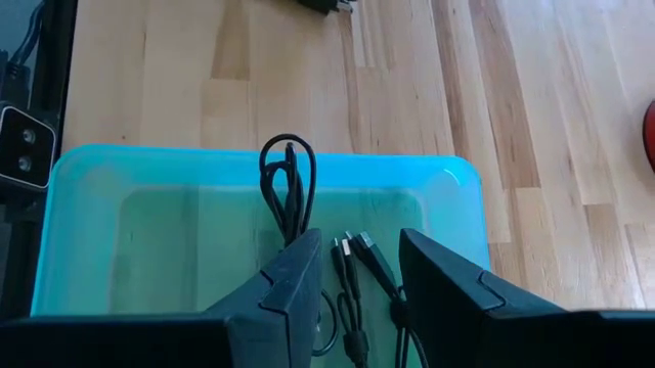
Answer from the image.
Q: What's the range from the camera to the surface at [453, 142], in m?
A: 0.303
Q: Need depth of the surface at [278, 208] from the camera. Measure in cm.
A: 19.9
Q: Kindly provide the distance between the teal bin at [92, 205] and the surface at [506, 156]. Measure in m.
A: 0.335
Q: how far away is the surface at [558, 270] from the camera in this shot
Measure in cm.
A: 29.5
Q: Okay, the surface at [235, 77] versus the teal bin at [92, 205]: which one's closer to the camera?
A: teal bin at [92, 205]
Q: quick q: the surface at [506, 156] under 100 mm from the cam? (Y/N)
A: N
